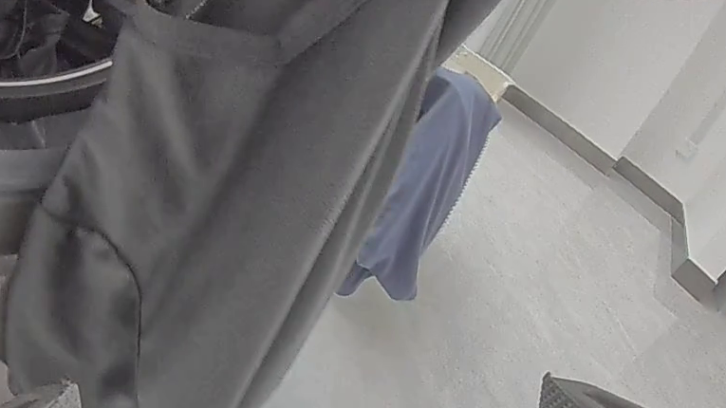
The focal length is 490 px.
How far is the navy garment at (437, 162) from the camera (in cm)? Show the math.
Physical size ≈ 30.6 cm
Opposite edges: (383, 288), (473, 79)
Apparent size = √((473 − 383)² + (288 − 79)²) = 228 px
Distance from the camera = focal length × physical size ÷ apparent size = 490 × 30.6 ÷ 228 = 65.8 cm
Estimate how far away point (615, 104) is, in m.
2.061
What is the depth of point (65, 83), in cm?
29.7
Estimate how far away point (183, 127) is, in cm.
19.3
